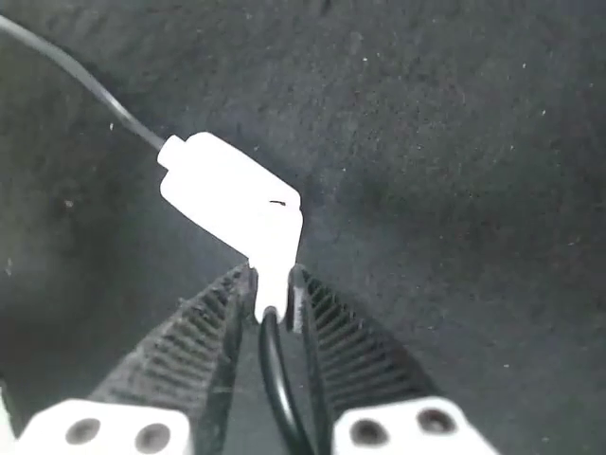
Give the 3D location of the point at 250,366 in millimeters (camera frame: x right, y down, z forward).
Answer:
(-22, 68, 202)

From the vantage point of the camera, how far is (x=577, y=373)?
0.634ft

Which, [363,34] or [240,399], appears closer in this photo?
[363,34]

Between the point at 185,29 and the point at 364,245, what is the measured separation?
0.111m

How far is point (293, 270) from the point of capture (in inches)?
5.17

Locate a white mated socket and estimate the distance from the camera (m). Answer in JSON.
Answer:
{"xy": [227, 190], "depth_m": 0.160}

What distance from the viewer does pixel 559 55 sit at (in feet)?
0.523

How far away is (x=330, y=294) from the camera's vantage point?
0.384ft

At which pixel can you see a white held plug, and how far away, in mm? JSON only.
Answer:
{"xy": [275, 265], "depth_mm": 135}

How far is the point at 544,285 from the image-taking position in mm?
183

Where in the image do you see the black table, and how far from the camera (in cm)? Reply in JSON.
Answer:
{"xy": [454, 143], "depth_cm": 17.0}

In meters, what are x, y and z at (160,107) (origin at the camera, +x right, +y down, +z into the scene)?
(-0.055, -0.045, 0.172)

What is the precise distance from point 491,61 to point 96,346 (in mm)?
210

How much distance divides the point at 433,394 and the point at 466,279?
112mm

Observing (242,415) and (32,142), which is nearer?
(32,142)

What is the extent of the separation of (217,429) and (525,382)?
6.38 inches

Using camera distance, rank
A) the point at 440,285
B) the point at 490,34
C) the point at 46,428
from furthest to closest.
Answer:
the point at 440,285 → the point at 490,34 → the point at 46,428

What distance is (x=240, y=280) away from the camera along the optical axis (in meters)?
0.124

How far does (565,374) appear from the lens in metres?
0.193

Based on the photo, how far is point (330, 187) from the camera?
17.7 cm

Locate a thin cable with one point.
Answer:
(91,85)
